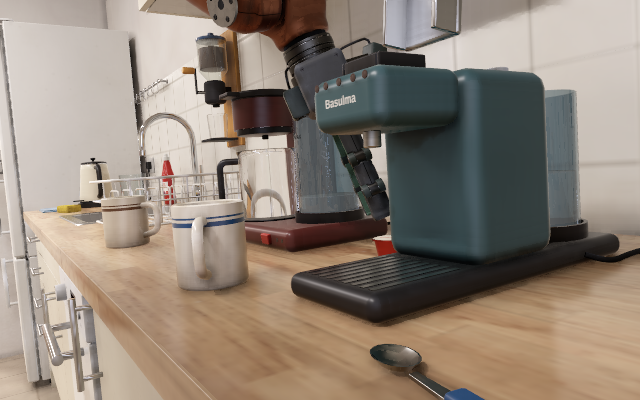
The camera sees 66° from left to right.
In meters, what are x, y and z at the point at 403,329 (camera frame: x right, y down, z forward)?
(0.061, 0.094, 0.359)

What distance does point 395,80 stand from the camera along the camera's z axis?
389 millimetres

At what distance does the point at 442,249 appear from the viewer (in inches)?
18.19

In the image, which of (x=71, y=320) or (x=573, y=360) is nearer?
(x=573, y=360)

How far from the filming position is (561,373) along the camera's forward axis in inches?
10.66

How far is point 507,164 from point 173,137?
2.08 m

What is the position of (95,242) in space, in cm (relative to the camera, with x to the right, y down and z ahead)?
(-45.6, 8.6, 100.6)

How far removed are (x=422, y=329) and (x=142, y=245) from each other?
682mm

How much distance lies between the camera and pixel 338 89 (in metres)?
0.42

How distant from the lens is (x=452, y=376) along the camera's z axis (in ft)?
0.91

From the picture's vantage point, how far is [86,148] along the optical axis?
2.63m

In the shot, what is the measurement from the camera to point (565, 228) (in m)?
0.53

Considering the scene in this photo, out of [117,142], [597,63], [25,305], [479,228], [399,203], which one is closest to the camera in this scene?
[479,228]

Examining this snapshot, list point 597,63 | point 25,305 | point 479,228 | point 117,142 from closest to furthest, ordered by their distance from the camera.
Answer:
point 479,228, point 597,63, point 25,305, point 117,142

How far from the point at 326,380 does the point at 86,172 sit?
2399 millimetres

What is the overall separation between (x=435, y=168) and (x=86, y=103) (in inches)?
102.17

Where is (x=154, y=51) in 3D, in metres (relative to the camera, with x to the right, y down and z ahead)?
(-0.824, -0.739, 2.465)

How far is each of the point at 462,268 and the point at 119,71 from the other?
2.69 metres

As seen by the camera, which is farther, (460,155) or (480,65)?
(480,65)

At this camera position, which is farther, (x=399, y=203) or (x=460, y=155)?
(x=399, y=203)

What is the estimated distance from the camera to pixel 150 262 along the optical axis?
2.365 ft

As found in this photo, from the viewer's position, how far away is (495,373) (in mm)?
277

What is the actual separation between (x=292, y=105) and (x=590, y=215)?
45.7cm
